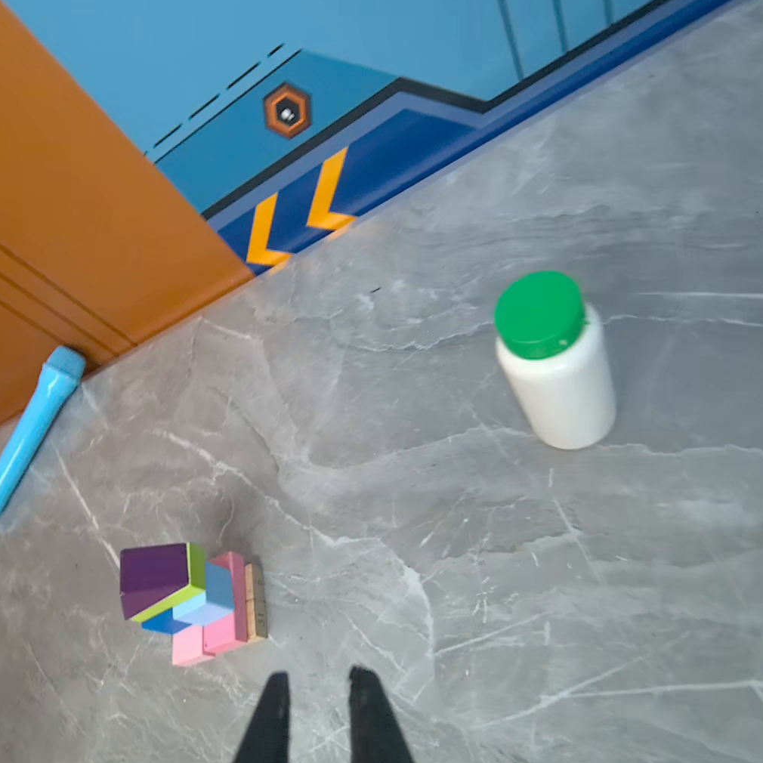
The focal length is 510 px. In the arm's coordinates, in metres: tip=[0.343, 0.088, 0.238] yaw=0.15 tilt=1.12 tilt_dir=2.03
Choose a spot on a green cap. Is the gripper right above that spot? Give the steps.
Green cap: at (541, 318)
Going straight down, the gripper lands at: (556, 728)
Error right in the image ≈ 0.050 m, after correcting for the viewing angle (in raw pixels, the point is left of the landing spot)
Error up in the image ≈ 0.152 m
Image right, in the arm's axes = (cos(yaw), sin(yaw)) = (cos(0.15), sin(0.15)) = (0.989, 0.149)
Image up, in the arm's axes = (-sin(yaw), cos(yaw)) = (-0.149, 0.989)
Move = error right · image right + error up · image up = 0.050 · (0.989, 0.149) + 0.152 · (-0.149, 0.989) = (0.027, 0.158) m
New position = tip + move = (0.343, 0.088) + (0.027, 0.158) = (0.370, 0.246) m
Length of the move = √(0.027² + 0.158²) = 0.160 m
Lined up (within 0.02 m)? 0.160 ≥ 0.02, so no
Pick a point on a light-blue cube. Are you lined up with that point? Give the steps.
Light-blue cube: at (213, 604)
Going straight down, the gripper lands at: (556, 728)
Error right in the image ≈ -0.192 m
Error up in the image ≈ 0.070 m
Image right, in the arm's axes = (cos(yaw), sin(yaw)) = (cos(0.15), sin(0.15)) = (0.989, 0.149)
Image up, in the arm's axes = (-sin(yaw), cos(yaw)) = (-0.149, 0.989)
Move = error right · image right + error up · image up = -0.192 · (0.989, 0.149) + 0.070 · (-0.149, 0.989) = (-0.200, 0.041) m
New position = tip + move = (0.343, 0.088) + (-0.200, 0.041) = (0.143, 0.129) m
Length of the move = √((-0.200)² + 0.041²) = 0.204 m
Lined up (within 0.02 m)? 0.204 ≥ 0.02, so no
